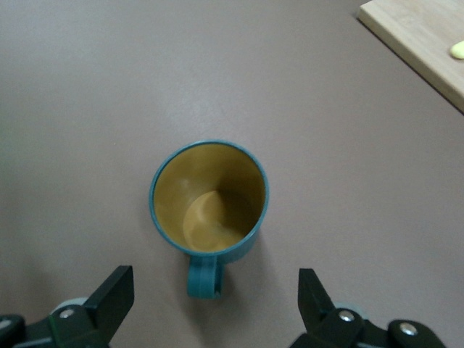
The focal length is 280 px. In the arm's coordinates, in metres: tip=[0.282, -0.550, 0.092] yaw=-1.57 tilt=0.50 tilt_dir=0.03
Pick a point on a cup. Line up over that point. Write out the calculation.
Cup: at (208, 199)
Going straight down, the gripper lands at: (221, 286)
Gap right in the picture ~ -0.018 m
Gap up in the picture ~ 0.086 m
Picture right, in the arm's axes = (cos(yaw), sin(yaw)) = (cos(-1.57), sin(-1.57)) = (0.001, -1.000)
Picture up, in the arm's axes = (-sin(yaw), cos(yaw)) = (1.000, 0.001)
Move = gap right * picture right + gap up * picture up = -0.018 * (0.001, -1.000) + 0.086 * (1.000, 0.001) = (0.086, 0.018) m
New position = tip + move = (0.282, -0.550) + (0.086, 0.018) = (0.368, -0.532) m
Distance to move = sqrt(0.086**2 + 0.018**2) = 0.088 m
Lined up before the move (within 0.02 m)? 0.088 >= 0.02, so no
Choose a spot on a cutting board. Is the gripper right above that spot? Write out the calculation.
Cutting board: at (421, 29)
Going straight down, the gripper lands at: (221, 286)
Gap right in the picture ~ 0.253 m
Gap up in the picture ~ 0.302 m
Picture right, in the arm's axes = (cos(yaw), sin(yaw)) = (cos(-1.57), sin(-1.57)) = (0.001, -1.000)
Picture up, in the arm's axes = (-sin(yaw), cos(yaw)) = (1.000, 0.001)
Move = gap right * picture right + gap up * picture up = 0.253 * (0.001, -1.000) + 0.302 * (1.000, 0.001) = (0.302, -0.253) m
New position = tip + move = (0.282, -0.550) + (0.302, -0.253) = (0.584, -0.803) m
Distance to move = sqrt(0.302**2 + (-0.253)**2) = 0.394 m
Lined up (within 0.02 m)? 0.394 >= 0.02, so no
